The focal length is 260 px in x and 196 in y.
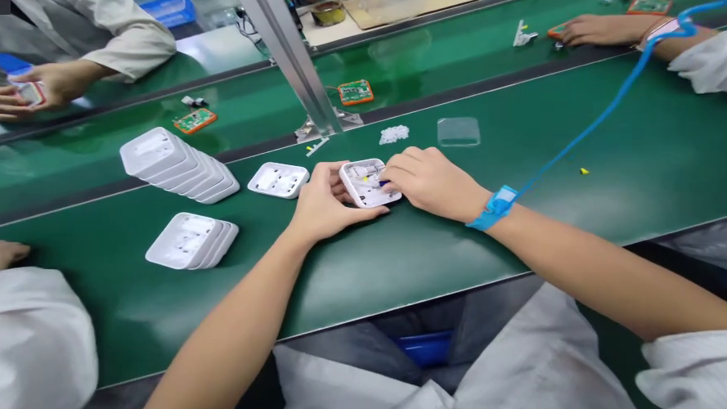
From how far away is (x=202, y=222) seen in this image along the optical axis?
338 mm

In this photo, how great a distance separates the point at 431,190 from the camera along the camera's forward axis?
0.899ft

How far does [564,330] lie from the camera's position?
1.189 feet

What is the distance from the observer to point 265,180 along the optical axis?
397 millimetres

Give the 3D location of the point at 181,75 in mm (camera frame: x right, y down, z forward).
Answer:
(-509, -480, 683)

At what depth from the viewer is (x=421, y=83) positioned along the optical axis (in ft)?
2.276

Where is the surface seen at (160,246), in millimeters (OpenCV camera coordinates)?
(-253, 69, 332)

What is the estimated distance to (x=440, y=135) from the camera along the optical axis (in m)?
0.395

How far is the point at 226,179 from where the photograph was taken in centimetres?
38.1

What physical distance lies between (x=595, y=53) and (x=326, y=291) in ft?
2.371

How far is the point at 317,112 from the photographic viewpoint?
1.219 ft

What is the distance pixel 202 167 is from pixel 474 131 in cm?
40.1

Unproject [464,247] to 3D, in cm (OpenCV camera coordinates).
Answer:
(12.2, 6.7, 31.5)

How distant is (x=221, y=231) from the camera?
340 millimetres
